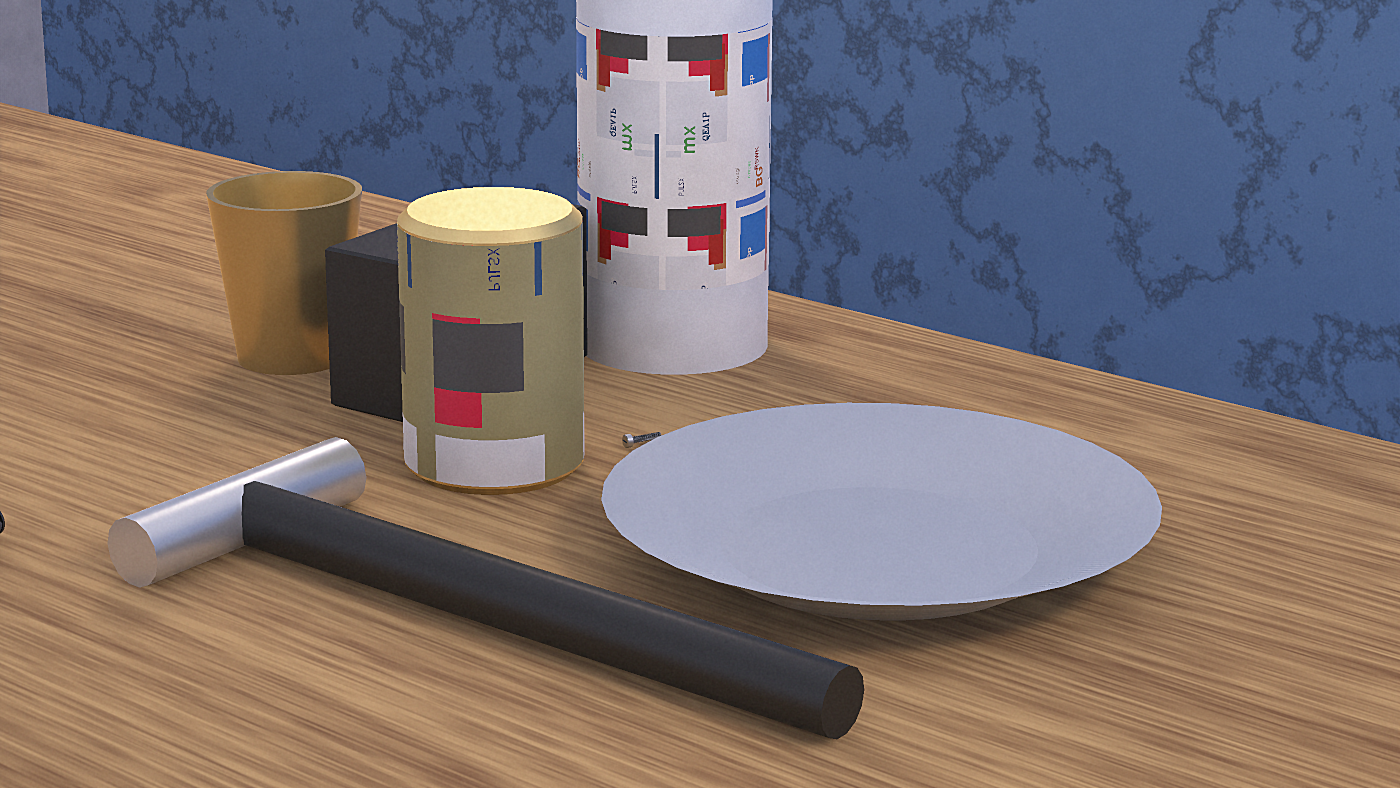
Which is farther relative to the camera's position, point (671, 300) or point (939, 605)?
point (671, 300)

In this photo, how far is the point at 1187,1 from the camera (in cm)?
139.7

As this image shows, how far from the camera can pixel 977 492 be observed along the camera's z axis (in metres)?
1.121

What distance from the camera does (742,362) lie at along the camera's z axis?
1.288 meters

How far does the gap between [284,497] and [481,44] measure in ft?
2.329

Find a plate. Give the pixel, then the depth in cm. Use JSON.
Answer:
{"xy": [881, 507], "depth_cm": 111.0}

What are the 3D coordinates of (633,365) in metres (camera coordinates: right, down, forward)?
(-0.030, -0.013, 1.278)

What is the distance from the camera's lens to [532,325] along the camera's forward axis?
1109 mm

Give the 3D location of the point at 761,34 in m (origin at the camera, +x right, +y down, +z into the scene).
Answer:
(0.027, -0.159, 1.248)

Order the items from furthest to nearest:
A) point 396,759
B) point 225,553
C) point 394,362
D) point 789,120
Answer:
point 789,120 → point 394,362 → point 225,553 → point 396,759

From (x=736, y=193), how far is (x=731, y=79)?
0.052 m

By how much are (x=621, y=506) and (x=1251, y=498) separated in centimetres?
26.1

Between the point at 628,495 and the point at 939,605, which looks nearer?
the point at 939,605

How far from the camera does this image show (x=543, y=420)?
1124 mm

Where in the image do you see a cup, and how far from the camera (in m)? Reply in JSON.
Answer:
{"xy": [281, 262], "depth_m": 1.246}

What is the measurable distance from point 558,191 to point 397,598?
2.318 ft

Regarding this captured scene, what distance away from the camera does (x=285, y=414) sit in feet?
4.007

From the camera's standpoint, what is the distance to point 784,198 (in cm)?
159.6

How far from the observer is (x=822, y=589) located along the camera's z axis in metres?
1.032
